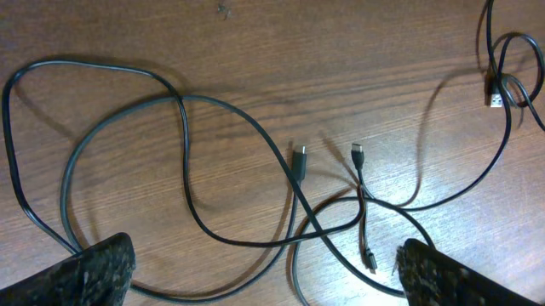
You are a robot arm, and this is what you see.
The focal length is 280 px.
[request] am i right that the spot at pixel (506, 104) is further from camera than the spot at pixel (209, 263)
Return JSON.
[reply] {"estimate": true}
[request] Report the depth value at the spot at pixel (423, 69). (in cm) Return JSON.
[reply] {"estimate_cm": 26.7}
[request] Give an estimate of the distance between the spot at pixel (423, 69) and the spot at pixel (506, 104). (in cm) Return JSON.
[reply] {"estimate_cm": 11.4}
